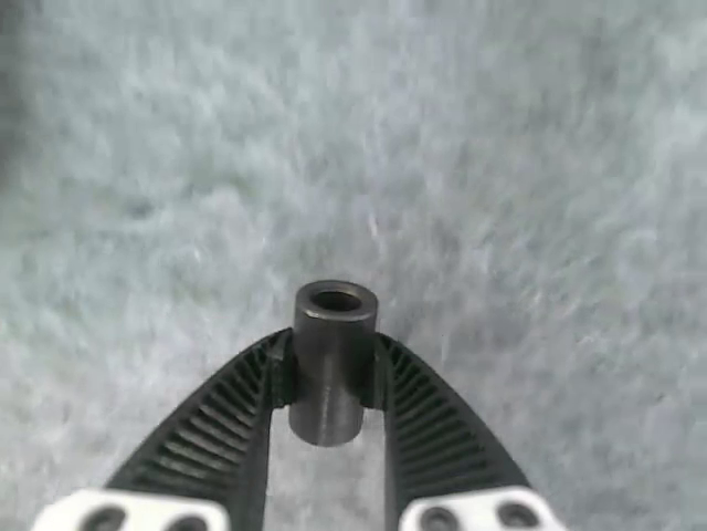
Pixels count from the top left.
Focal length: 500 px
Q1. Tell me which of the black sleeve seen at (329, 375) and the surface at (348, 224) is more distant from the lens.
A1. the surface at (348, 224)

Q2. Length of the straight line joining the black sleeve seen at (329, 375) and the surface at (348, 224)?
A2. roughly 4.2cm

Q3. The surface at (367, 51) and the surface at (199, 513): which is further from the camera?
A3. the surface at (367, 51)

